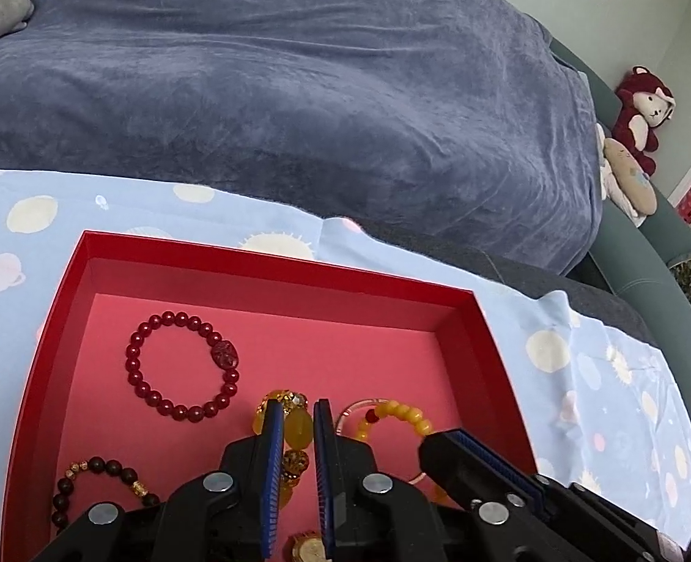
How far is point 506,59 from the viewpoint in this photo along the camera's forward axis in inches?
42.06

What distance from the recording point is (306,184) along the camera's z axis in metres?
0.726

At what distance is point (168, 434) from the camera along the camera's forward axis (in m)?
0.156

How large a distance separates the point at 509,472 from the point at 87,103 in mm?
756

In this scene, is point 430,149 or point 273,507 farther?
point 430,149

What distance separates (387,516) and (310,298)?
0.163 meters

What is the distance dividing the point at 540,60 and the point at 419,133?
2.773ft

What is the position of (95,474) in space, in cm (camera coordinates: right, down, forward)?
(-11.1, 8.7, 12.5)

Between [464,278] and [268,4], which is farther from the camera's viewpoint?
[268,4]

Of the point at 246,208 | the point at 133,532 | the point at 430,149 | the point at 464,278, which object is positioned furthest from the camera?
the point at 430,149

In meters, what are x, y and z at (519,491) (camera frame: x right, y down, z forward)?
(0.065, 0.072, 0.108)

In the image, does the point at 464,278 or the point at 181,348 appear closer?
the point at 181,348

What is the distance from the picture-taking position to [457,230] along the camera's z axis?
88.6 centimetres

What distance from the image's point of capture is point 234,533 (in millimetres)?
62

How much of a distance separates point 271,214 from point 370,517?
0.851ft

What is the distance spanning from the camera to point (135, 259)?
0.575 feet

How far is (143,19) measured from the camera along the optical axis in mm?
701

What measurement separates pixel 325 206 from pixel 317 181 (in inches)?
2.28

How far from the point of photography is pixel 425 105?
902 mm

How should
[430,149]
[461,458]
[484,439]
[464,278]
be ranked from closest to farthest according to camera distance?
[461,458]
[484,439]
[464,278]
[430,149]

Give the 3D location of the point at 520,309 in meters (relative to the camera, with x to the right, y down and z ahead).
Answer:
(0.177, 0.026, 0.350)

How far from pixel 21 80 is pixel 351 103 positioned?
66.9cm

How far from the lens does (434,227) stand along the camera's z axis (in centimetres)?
86.4
